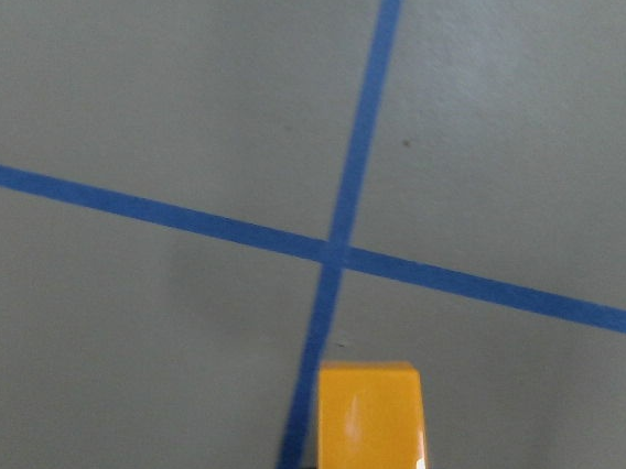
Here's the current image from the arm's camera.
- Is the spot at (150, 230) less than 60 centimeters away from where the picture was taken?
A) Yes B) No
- A) Yes
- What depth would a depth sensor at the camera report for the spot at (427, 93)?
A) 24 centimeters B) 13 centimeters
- A) 24 centimeters
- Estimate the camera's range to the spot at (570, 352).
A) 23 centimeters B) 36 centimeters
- A) 23 centimeters
